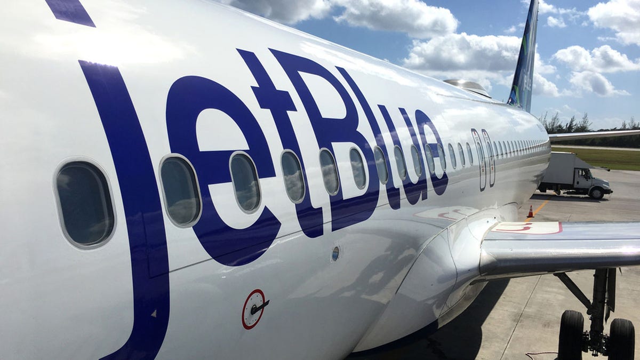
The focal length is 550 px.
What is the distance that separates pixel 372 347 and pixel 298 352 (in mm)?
1606

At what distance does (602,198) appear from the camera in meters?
28.8

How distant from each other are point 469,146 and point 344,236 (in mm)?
4386

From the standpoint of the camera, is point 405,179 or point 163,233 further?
point 405,179

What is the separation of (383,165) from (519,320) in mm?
5516

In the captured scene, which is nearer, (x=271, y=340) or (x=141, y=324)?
(x=141, y=324)

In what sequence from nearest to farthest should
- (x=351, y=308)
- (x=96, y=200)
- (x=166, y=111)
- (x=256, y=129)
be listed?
(x=96, y=200)
(x=166, y=111)
(x=256, y=129)
(x=351, y=308)

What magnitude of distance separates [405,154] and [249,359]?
297 centimetres

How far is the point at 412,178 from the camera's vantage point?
5.64m

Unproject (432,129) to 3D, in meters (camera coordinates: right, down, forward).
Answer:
(1.37, -0.61, 6.75)

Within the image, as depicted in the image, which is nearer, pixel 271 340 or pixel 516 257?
pixel 271 340

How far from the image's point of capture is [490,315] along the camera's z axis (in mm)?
9344

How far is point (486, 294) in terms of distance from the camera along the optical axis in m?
10.6

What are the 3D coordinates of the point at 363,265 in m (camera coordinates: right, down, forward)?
(0.35, 0.69, 4.48)

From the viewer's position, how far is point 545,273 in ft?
22.3

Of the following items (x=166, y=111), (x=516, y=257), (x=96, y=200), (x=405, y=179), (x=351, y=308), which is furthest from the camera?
(x=516, y=257)

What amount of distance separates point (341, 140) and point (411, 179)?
4.78ft

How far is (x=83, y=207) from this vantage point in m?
2.28

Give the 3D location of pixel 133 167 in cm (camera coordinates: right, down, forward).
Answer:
(-84, -6, 249)

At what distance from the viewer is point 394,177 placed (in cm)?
521

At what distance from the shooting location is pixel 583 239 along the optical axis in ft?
23.5

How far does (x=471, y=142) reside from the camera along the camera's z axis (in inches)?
321

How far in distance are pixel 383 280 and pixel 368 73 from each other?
2.16 m
